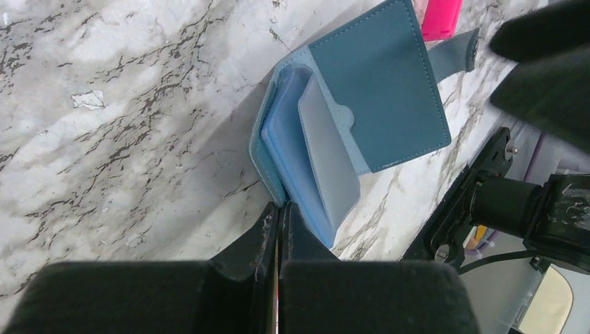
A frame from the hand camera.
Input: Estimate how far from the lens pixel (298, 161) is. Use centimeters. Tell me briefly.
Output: Pixel (298, 161) is at a depth of 14.9 centimeters.
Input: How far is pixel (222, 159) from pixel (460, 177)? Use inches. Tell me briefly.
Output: The distance from pixel (222, 159) to pixel (460, 177) is 11.7 inches.
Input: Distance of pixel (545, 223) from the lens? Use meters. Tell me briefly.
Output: Relative to the camera, pixel (545, 223) sits at a depth of 0.285 meters.
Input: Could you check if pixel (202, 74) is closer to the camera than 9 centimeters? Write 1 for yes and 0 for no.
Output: 0
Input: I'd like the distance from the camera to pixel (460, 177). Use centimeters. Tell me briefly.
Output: The range from the camera to pixel (460, 177) is 35.3 centimeters.
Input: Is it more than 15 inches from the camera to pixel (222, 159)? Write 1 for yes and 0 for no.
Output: 0
